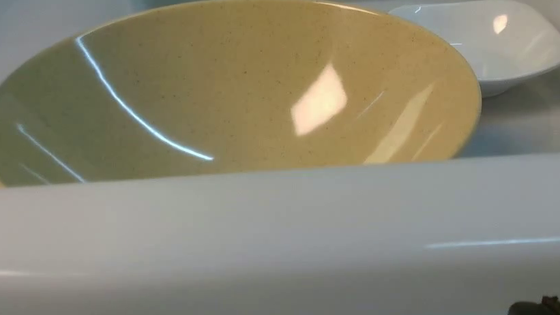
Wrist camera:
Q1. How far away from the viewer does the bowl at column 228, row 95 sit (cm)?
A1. roughly 39.1 centimetres

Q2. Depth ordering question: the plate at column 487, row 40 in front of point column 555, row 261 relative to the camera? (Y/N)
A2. N

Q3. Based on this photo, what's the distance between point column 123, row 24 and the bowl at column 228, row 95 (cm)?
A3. roughly 7.3 centimetres

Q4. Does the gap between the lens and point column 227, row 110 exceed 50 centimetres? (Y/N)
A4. N

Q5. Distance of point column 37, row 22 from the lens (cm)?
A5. roughly 36.7 centimetres

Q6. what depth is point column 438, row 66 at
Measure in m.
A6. roughly 0.332 metres

